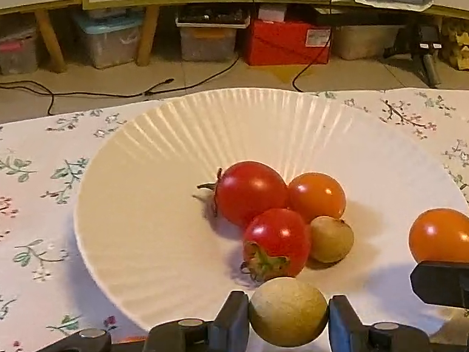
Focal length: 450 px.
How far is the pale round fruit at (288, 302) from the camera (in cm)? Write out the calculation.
Physical size ≈ 2.3 cm
Edge pixels: (288, 277), (288, 347)
Size in the image = 347 − 277 = 70 px
Depth = focal length × physical size ÷ size in the image = 450 × 2.3 ÷ 70 = 14.8 cm
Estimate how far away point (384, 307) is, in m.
0.207
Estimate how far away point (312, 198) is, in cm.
25.2
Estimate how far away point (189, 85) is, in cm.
106.5
